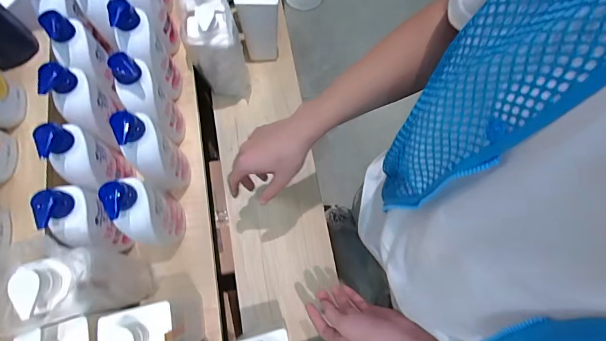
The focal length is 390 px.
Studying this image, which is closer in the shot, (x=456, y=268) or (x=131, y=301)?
(x=456, y=268)

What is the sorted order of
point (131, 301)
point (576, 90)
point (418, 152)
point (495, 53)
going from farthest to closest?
point (131, 301), point (418, 152), point (495, 53), point (576, 90)

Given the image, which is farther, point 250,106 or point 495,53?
point 250,106

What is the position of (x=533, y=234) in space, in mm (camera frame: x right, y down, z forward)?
(147, 41, 255)

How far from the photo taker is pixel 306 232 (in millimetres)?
805

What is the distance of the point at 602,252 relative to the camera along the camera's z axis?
8.48 inches

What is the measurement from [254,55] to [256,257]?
19.50 inches

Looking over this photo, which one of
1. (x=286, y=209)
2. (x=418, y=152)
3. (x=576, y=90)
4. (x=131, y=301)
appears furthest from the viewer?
(x=286, y=209)

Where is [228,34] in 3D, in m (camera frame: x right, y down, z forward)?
(-0.126, -0.229, 0.647)

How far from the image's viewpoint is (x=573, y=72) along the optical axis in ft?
0.711

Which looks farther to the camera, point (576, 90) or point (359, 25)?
point (359, 25)

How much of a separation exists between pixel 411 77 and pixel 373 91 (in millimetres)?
49

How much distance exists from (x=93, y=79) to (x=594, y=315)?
0.644 metres

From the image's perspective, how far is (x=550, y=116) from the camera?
0.754 feet

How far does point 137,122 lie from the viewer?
510 mm

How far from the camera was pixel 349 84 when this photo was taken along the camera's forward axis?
19.17 inches

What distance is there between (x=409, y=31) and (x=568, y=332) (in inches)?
13.35

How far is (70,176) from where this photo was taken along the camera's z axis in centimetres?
53.0

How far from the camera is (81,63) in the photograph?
1.881 feet

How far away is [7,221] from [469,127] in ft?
1.892

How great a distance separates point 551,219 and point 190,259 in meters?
0.544

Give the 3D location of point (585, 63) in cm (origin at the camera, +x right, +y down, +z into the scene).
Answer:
(15.0, -5.7, 21.0)

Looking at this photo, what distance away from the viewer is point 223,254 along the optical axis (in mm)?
831
